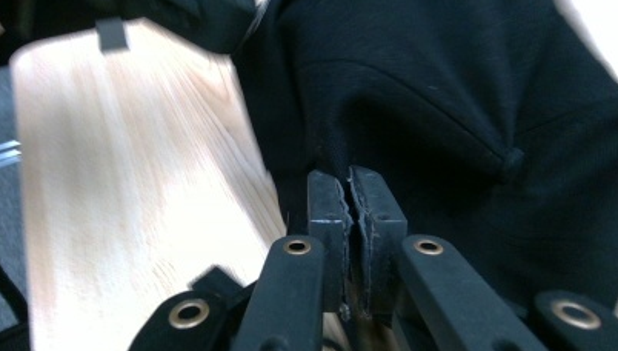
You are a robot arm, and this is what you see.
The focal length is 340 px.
What distance separates the point at (560, 188) from the point at (257, 197)?
A: 0.15 m
B: 0.34 m
A
What's the spatial distance between the point at (117, 26) and the point at (39, 176)?
A: 0.30 m
B: 0.09 m
C: 0.16 m
C
How far away from the viewer does the point at (39, 176) sit?
A: 0.19 m
B: 0.30 m
A
